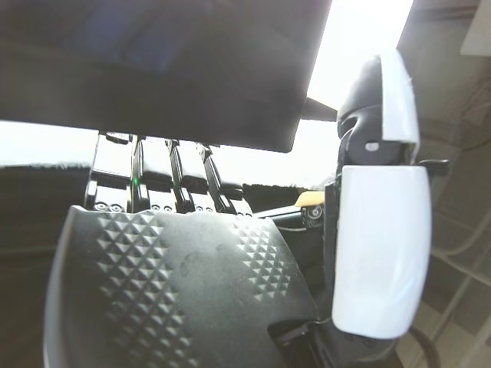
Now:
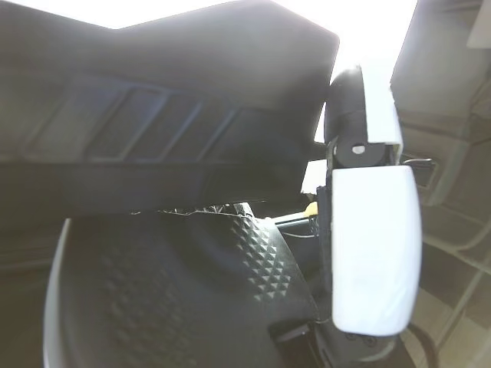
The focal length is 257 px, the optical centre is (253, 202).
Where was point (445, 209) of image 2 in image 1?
[435, 214]
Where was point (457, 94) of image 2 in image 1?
[449, 101]
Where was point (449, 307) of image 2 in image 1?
[437, 312]
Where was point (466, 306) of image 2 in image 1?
[455, 311]
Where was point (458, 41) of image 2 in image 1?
[451, 48]
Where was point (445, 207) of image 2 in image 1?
[435, 212]
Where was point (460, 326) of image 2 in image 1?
[448, 331]
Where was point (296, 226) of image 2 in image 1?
[289, 220]
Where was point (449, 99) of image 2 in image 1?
[441, 105]
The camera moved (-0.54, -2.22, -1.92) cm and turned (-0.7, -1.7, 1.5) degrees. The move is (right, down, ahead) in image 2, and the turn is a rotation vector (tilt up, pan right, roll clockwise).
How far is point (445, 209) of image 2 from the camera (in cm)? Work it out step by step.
Match in image 1: (435, 214)
Lens distortion: small
Without the rotation = (435, 214) rotated by (0.7, 1.7, -1.5) degrees = (447, 206)
Disparity in y = 206 - 209 = -3 px, too small to triangulate
Depth ≈ 186.5 cm
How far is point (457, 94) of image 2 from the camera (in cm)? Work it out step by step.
Match in image 1: (449, 101)
Lens distortion: too large to triangulate
Depth ≈ 160.3 cm
